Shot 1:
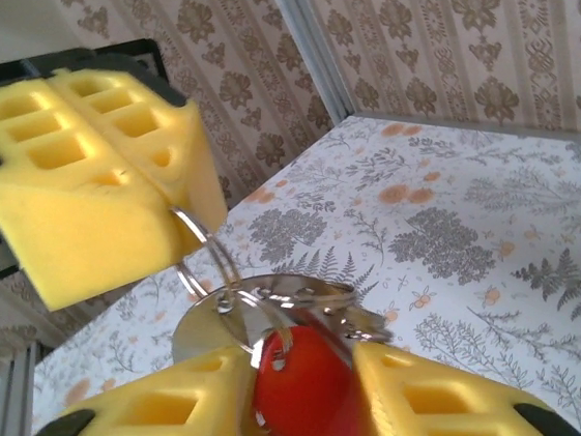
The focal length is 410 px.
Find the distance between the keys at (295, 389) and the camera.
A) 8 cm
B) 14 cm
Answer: A
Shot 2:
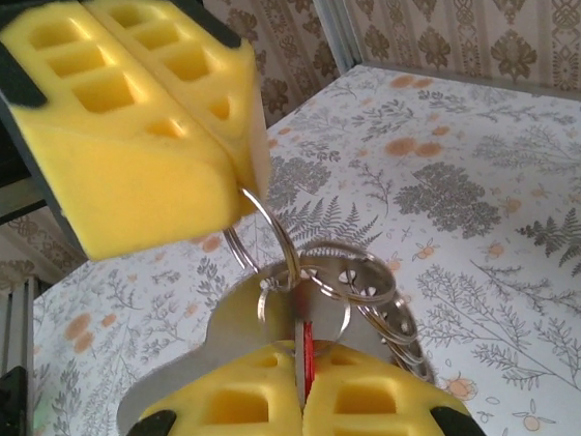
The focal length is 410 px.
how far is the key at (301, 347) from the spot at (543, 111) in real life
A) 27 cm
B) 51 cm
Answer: B
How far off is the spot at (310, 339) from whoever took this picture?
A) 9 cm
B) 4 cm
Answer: A
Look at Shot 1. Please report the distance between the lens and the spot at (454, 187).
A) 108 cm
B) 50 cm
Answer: B
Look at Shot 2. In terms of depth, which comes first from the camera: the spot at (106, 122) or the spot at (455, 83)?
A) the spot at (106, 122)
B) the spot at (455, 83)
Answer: A
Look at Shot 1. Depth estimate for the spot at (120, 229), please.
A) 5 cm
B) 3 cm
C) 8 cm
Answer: C
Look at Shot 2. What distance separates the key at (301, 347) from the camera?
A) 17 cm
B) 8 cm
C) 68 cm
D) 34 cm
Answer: B
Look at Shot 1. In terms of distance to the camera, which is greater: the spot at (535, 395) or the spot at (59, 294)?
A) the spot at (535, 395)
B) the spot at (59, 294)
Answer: A
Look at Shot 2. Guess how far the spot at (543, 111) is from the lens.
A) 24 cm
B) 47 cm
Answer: B
